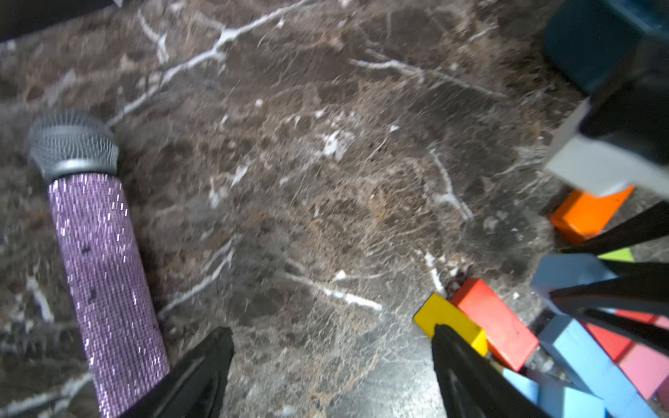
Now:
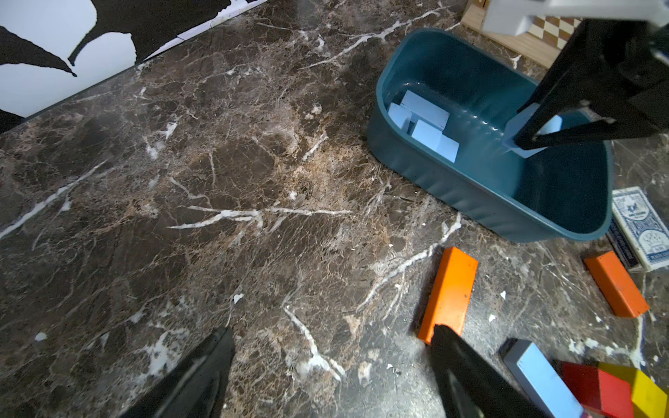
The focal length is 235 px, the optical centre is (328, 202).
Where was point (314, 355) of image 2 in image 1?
[448, 193]
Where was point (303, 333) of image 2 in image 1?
[442, 174]
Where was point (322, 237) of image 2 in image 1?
[474, 108]
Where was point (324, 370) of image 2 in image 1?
[454, 207]
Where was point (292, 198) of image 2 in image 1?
[453, 68]
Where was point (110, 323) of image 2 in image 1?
[302, 110]
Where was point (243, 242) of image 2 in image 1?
[404, 90]
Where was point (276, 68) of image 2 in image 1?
out of view
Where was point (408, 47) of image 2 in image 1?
out of view
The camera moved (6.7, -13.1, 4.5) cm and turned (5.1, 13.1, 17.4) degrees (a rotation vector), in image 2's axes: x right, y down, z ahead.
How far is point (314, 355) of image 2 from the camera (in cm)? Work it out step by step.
In image 1: (448, 193)
Lens distortion: small, but non-square pixels can throw off triangulation
Estimated depth ≈ 19.4 cm
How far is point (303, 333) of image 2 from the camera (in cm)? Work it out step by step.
In image 1: (442, 174)
Lens distortion: small, but non-square pixels can throw off triangulation
Estimated depth ≈ 19.8 cm
